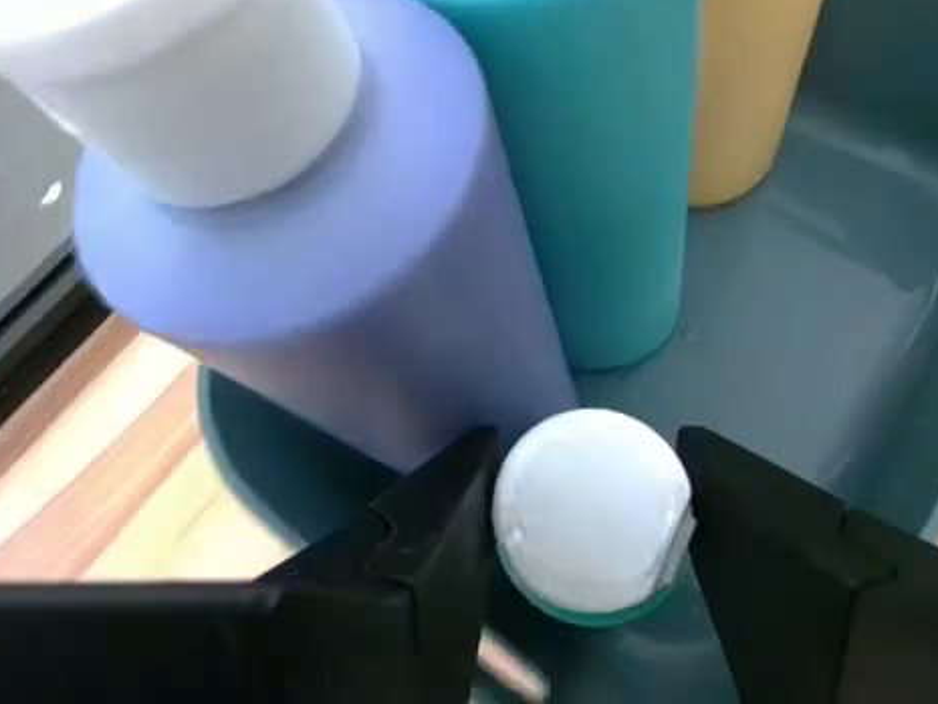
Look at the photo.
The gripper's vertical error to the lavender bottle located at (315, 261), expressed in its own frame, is 4.2 centimeters up.
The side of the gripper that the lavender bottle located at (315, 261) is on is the left.
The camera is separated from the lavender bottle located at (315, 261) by 6.3 centimeters.
